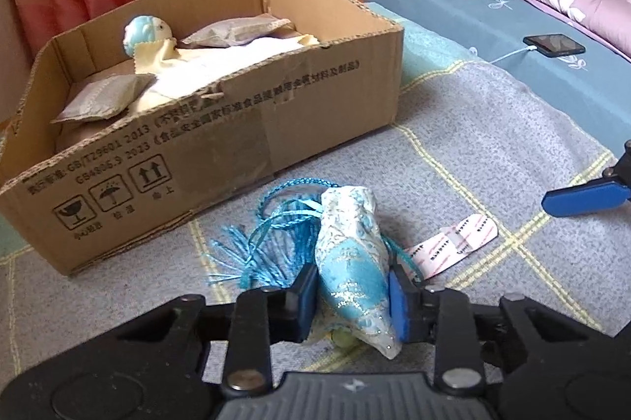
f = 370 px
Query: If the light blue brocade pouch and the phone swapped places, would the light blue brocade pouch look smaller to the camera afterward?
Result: Yes.
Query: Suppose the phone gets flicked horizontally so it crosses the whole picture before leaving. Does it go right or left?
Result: Left.
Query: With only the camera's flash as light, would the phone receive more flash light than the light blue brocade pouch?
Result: No.
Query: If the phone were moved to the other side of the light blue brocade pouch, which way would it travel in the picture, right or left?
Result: Left.
